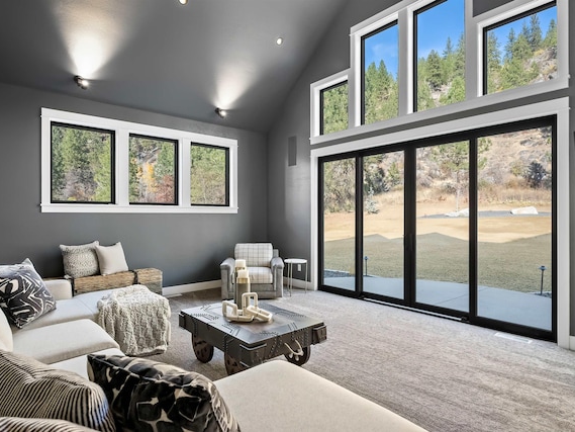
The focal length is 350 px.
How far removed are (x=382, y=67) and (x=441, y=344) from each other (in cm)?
395

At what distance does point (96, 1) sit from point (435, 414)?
16.9 ft

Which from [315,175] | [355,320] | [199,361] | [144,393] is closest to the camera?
[144,393]

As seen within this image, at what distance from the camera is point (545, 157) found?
11.7 feet

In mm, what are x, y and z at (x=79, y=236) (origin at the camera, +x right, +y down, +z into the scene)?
(-2902, 281, 4874)

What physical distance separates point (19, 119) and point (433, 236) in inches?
218

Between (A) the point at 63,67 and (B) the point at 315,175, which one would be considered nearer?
(A) the point at 63,67

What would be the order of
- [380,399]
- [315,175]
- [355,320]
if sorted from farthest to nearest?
[315,175]
[355,320]
[380,399]

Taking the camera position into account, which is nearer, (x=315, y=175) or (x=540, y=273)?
(x=540, y=273)

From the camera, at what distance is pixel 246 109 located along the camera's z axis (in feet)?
20.7

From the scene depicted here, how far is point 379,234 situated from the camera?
5154 mm

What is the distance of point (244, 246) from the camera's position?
593 cm

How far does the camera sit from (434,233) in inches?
177

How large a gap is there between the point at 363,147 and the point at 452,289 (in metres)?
2.37

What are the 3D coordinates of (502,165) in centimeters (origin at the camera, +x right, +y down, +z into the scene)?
(245, -58, 388)

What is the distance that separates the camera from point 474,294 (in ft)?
13.3

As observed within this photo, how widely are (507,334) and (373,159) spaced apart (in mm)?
2871

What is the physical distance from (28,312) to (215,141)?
4.27 meters

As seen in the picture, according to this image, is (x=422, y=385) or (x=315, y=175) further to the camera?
(x=315, y=175)

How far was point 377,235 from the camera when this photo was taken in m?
5.18

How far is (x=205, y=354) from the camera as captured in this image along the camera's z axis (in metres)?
3.04

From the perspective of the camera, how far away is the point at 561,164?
10.9 feet

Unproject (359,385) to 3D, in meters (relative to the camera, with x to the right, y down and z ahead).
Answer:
(0.55, 1.29, 2.62)
